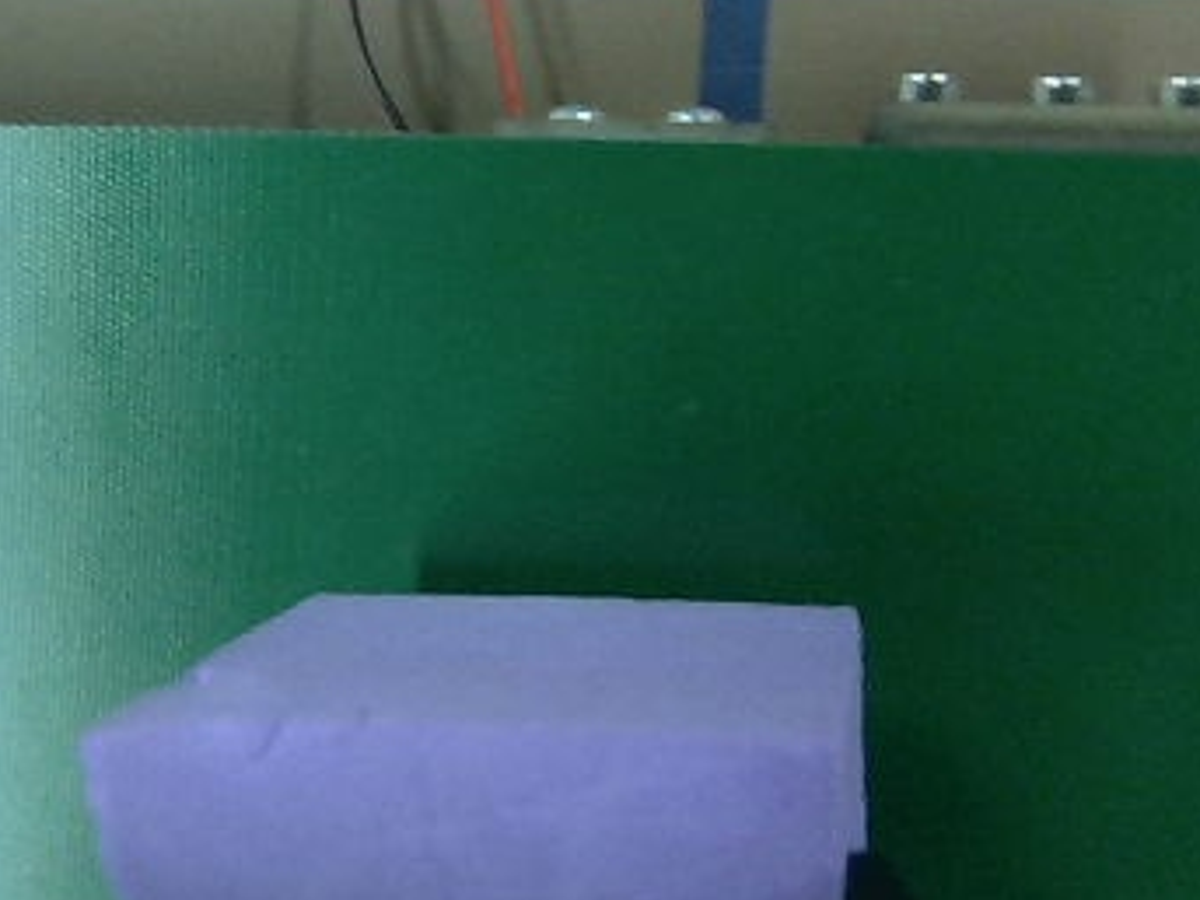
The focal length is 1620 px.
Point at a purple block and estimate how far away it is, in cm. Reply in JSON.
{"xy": [495, 863], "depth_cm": 14.4}
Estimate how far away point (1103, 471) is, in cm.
18.4
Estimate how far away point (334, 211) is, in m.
0.202
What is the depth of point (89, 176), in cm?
20.9
